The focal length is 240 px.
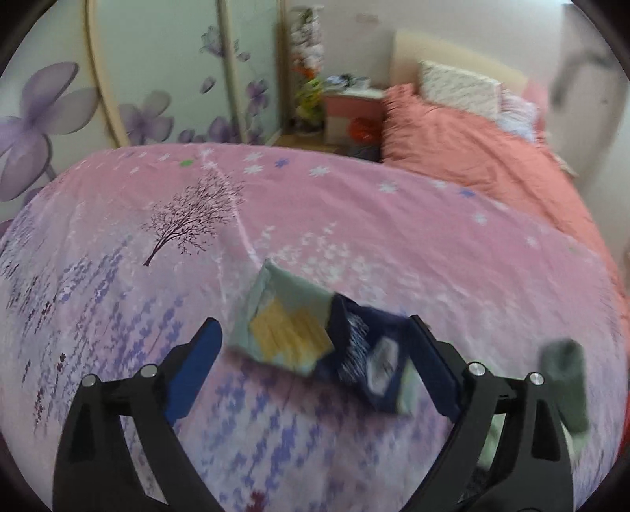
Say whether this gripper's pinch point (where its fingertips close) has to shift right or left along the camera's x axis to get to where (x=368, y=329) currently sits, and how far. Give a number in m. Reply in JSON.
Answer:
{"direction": "right", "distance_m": 0.028}

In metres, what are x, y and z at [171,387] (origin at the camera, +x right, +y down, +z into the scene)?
(-0.047, 0.043, 0.062)

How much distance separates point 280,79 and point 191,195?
1875mm

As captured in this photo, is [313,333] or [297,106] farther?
[297,106]

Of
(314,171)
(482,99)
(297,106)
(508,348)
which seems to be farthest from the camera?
(297,106)

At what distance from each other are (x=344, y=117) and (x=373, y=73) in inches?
19.50

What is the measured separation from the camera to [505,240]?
7.63 inches

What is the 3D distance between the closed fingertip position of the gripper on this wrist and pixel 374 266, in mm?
71

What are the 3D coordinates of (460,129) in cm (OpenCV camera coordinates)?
(81.2, -71.1, 102.4)

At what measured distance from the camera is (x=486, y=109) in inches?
44.84

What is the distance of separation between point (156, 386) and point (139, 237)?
0.197m

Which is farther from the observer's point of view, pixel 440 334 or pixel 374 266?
pixel 374 266

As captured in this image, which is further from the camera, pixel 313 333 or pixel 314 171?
pixel 314 171

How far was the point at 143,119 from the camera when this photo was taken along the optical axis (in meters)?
0.621

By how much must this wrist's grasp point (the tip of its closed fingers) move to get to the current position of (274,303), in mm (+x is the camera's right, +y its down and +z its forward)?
(-23, -8, 10)

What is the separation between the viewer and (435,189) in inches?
9.39

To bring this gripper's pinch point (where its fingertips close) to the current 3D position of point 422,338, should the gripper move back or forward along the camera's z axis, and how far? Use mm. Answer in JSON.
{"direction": "back", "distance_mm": 42}

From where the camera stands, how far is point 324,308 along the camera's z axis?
0.425 feet

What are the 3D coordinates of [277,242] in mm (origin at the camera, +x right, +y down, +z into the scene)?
(-28, -12, 190)

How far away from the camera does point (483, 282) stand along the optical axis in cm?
16.5

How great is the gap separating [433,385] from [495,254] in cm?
17.5

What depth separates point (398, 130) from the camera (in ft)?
3.211

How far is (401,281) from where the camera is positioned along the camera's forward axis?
16.8 centimetres

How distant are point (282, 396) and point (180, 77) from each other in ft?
3.819

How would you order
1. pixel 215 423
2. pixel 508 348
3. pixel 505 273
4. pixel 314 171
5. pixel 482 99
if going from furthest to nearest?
pixel 482 99 > pixel 314 171 > pixel 505 273 > pixel 508 348 > pixel 215 423

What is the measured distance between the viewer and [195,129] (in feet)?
3.061
